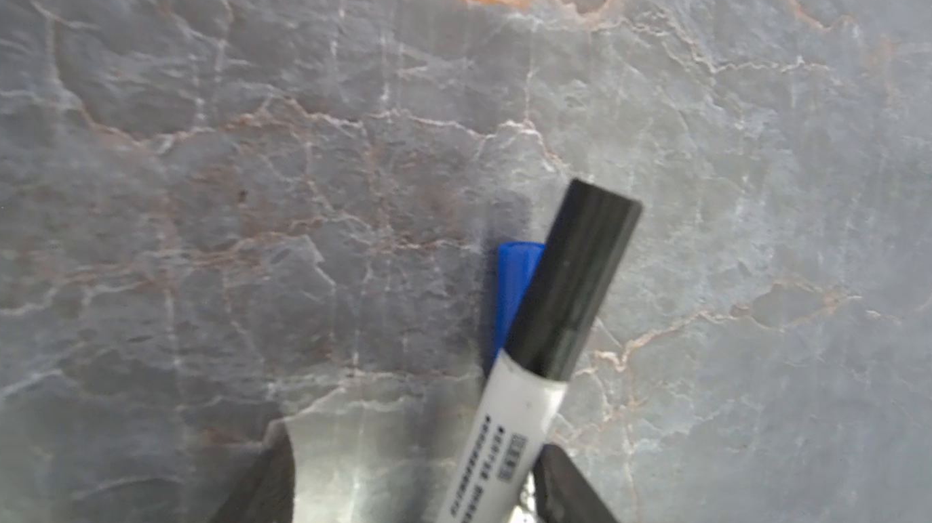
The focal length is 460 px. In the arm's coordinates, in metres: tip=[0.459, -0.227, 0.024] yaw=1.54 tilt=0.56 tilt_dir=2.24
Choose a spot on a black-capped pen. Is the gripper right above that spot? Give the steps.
Black-capped pen: at (498, 450)
Spot straight below the gripper: (370, 442)
Error right in the picture: about 0.014 m
Error up in the picture: about 0.010 m
Picture right, in the arm's axes = (cos(yaw), sin(yaw)) = (cos(1.54), sin(1.54)) = (0.031, 1.000)
Picture up, in the arm's axes = (-sin(yaw), cos(yaw)) = (-1.000, 0.031)
Move = error right * picture right + error up * picture up = 0.014 * (0.031, 1.000) + 0.010 * (-1.000, 0.031) = (-0.010, 0.014) m
Target = tip + move = (0.459, -0.227) + (-0.010, 0.014) = (0.449, -0.213) m
Distance to move = sqrt((-0.010)^2 + 0.014^2) = 0.017 m
Lined up (within 0.02 m)? 0.017 < 0.02, so yes
